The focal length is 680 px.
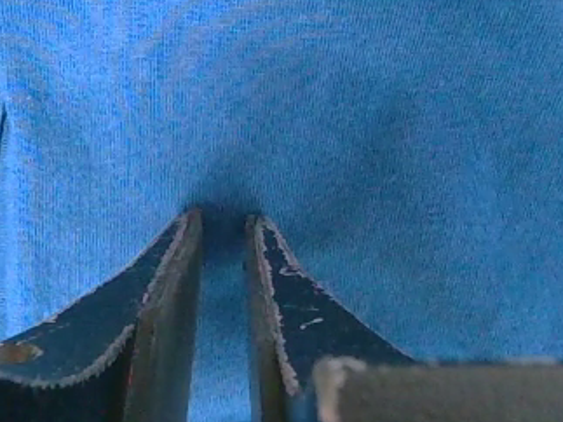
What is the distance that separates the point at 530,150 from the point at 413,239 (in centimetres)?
3.1

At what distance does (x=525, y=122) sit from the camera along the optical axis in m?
0.141

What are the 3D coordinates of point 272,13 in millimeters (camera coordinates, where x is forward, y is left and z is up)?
(128, 2, 38)

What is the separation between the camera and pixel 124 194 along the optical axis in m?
0.148

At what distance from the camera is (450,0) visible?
129mm

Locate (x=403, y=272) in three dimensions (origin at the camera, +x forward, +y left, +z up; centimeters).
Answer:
(15.7, -2.7, -1.4)

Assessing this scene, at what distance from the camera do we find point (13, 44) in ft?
0.430

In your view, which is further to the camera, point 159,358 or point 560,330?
point 560,330

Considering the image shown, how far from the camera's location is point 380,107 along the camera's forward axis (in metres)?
0.138

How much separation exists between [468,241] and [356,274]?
0.026 metres

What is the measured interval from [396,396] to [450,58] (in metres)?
0.112

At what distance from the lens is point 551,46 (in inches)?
5.26

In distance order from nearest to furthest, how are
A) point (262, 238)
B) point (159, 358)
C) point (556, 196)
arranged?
point (159, 358), point (262, 238), point (556, 196)

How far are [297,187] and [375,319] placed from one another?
39 millimetres

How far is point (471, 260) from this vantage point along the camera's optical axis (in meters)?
0.156

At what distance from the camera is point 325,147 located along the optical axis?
0.142 meters

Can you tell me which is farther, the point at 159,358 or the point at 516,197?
the point at 516,197

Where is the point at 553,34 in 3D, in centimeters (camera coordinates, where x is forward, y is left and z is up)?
(13.2, -5.3, 3.5)

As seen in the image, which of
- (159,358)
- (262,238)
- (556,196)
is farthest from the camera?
(556,196)

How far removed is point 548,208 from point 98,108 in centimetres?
9.8

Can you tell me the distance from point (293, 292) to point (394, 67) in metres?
0.057

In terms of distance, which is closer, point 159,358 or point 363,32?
point 159,358

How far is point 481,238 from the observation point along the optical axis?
153 millimetres
